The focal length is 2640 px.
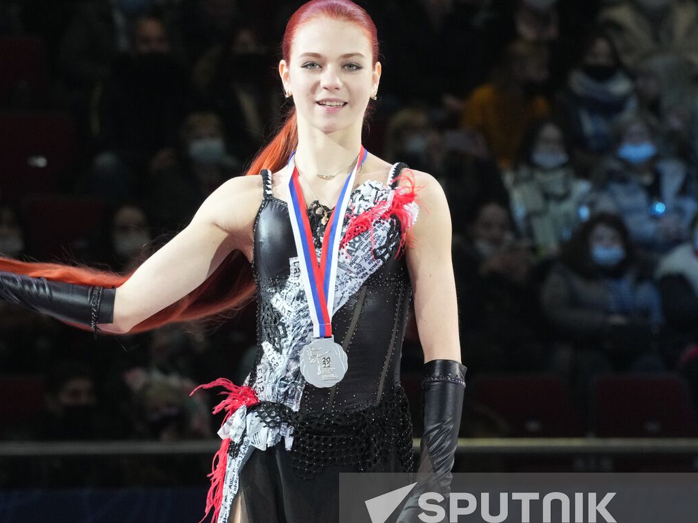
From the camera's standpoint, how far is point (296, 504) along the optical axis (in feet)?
17.4

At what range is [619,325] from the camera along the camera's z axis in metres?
12.9

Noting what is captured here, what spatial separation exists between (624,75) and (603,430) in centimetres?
401

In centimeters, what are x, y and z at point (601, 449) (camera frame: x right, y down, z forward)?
(84, 63, 882)

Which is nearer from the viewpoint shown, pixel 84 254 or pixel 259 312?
pixel 259 312

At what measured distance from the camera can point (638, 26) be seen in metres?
16.7

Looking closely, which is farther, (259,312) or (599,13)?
(599,13)

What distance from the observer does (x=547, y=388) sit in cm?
1202

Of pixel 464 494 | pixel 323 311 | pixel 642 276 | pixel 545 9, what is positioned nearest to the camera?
pixel 323 311

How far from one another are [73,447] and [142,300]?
311 cm

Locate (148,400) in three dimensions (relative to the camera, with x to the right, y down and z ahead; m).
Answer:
(-0.85, 0.59, 11.15)

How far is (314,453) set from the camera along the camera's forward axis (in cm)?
531

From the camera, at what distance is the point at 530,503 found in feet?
27.6

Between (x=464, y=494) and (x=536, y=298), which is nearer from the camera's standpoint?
(x=464, y=494)

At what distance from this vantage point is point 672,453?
346 inches

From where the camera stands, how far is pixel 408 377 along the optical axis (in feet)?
37.8

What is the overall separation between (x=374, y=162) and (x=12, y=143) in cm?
864

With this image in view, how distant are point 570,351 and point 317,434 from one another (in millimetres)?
7629

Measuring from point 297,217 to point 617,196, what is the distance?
913cm

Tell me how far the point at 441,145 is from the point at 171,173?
1563 millimetres

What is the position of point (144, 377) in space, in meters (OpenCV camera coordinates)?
(-0.88, 0.50, 11.38)

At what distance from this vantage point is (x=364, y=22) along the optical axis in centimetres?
558

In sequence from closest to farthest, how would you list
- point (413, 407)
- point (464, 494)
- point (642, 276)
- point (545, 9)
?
point (464, 494) → point (413, 407) → point (642, 276) → point (545, 9)
